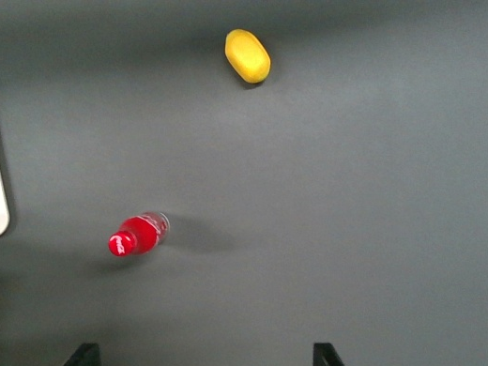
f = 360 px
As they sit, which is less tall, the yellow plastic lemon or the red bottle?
The yellow plastic lemon
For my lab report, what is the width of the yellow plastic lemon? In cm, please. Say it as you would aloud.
Five centimetres
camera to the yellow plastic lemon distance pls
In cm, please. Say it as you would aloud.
Fifty-three centimetres
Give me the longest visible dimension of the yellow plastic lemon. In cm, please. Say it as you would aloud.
Eight centimetres
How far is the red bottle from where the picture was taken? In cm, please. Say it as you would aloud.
Forty-four centimetres
